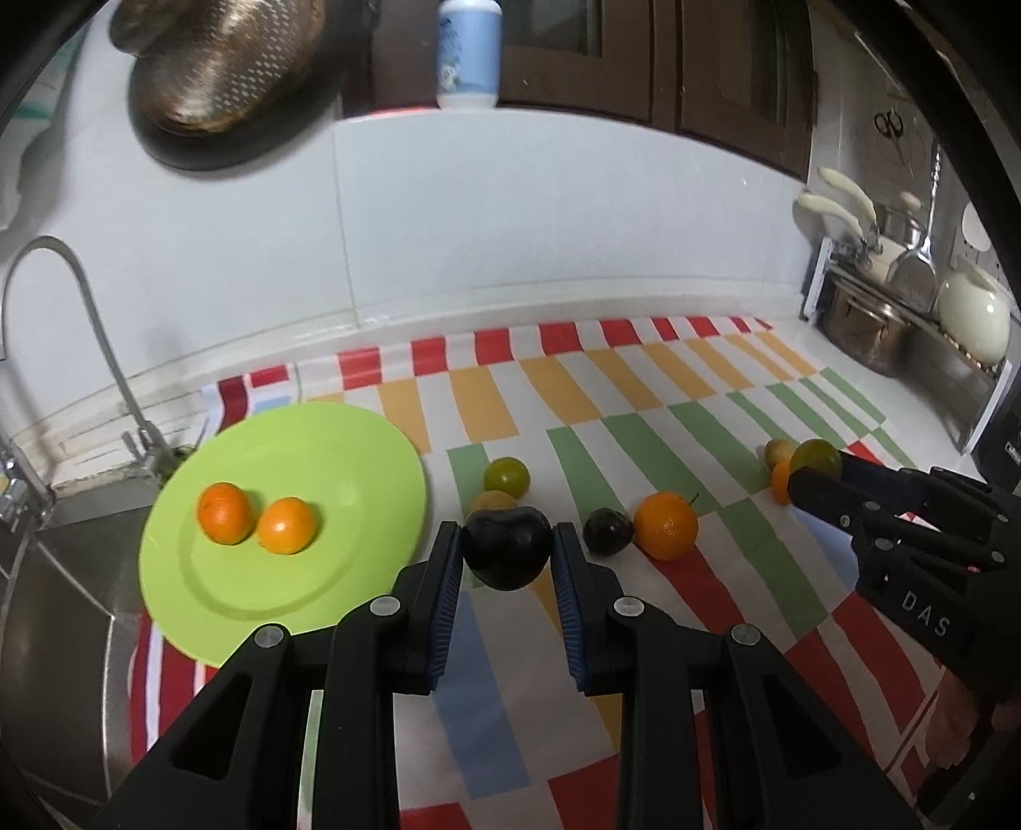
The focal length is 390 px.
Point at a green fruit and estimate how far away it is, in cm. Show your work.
Position in the image: (505, 474)
Edge pixels: (485, 469), (529, 482)
Size in the image = sqrt((529 - 485)^2 + (482 - 469)^2) = 46 px
Actual size ≈ 2.9 cm
Depth = focal length * actual size / size in the image = 390 * 2.9 / 46 = 24.6 cm
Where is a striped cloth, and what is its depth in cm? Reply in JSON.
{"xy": [614, 413], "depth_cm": 32.0}
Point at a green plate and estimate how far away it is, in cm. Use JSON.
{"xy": [338, 456], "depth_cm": 26.6}
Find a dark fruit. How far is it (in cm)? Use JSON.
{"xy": [505, 546], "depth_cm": 10.9}
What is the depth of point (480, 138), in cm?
27.9
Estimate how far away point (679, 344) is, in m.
0.422
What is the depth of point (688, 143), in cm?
32.3
